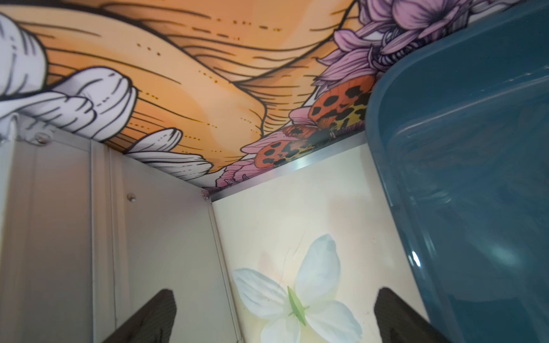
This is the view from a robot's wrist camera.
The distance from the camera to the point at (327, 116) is 0.20 m.
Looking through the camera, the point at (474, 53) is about 0.15 m away.
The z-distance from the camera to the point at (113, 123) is 0.14 m.
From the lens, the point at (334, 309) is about 0.18 m away.
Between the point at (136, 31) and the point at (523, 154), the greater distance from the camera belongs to the point at (523, 154).
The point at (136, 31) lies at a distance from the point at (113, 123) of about 0.07 m.
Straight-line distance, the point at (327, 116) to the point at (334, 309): 0.15 m.
